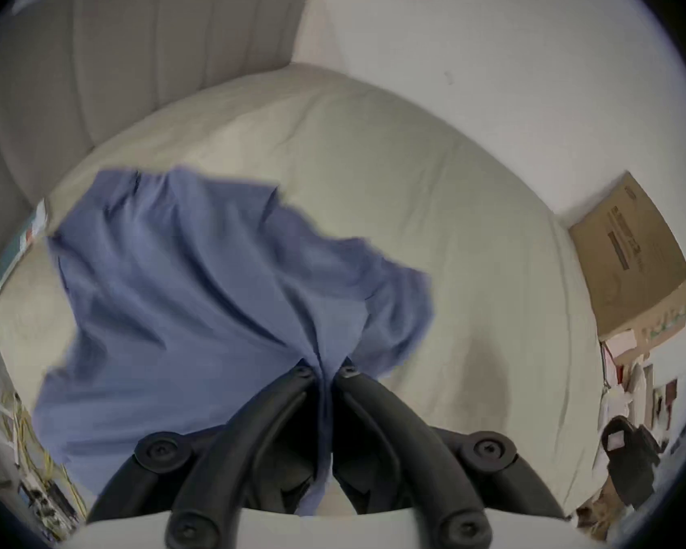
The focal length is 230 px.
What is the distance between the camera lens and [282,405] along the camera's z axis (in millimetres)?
69

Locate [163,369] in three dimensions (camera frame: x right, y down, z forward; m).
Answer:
(-0.146, 0.082, 0.141)

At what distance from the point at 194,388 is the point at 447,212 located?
42.5cm

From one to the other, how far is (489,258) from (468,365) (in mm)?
202

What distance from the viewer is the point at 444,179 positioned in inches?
16.78

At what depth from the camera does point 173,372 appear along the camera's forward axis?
0.145m

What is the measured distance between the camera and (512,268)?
1.214 ft

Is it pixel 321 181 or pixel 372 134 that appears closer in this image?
pixel 321 181

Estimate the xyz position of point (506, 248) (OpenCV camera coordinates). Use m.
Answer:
(0.331, -0.048, 0.392)

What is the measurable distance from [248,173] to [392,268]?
22.2cm

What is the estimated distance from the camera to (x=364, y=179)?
334mm

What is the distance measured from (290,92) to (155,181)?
16.89 inches

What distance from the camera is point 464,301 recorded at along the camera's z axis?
0.286 metres

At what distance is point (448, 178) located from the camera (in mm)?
438

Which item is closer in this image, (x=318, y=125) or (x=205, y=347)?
(x=205, y=347)

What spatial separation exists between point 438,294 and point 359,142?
31.0 centimetres

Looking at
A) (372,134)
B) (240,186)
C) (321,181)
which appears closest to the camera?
(240,186)

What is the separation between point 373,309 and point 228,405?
0.154 meters

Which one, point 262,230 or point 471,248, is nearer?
point 262,230

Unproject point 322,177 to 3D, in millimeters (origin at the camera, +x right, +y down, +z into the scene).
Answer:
(-28, -138, 308)

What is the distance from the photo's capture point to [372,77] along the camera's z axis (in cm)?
66.5

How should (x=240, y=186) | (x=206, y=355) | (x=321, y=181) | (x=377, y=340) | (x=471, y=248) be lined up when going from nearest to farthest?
(x=206, y=355)
(x=377, y=340)
(x=240, y=186)
(x=321, y=181)
(x=471, y=248)

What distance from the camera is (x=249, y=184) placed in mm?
249
